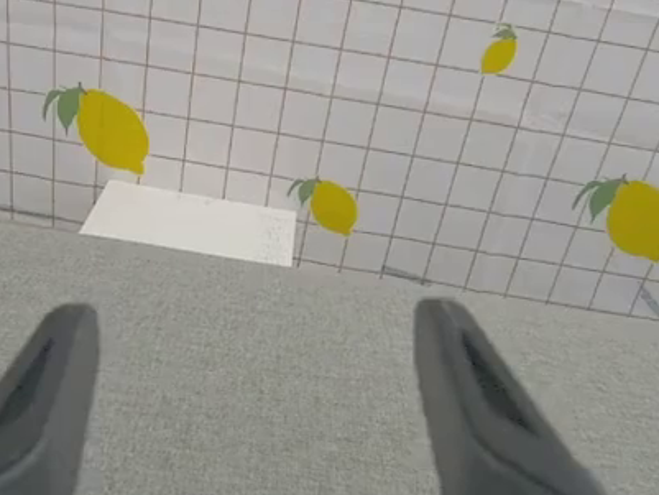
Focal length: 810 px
Which is further into the scene, the spot at (x=5, y=28) or the spot at (x=291, y=426)?
Answer: spot at (x=5, y=28)
How far into the scene is the spot at (x=529, y=124), counting from the camera in cm? Digits only.
Answer: 87.6
From where this photo was taken, how far away is the spot at (x=449, y=158) in cm? Digits only.
Answer: 89.3
What's the distance to the spot at (x=209, y=239) from the camera position in cm? Digits only.
Answer: 82.8
What depth would a depth sensor at the camera report for the spot at (x=528, y=13) in cm? Digits only.
Answer: 81.8
Q: distance between the spot at (x=449, y=158) and the spot at (x=291, y=426) in cm? Digits only.
Answer: 64.2
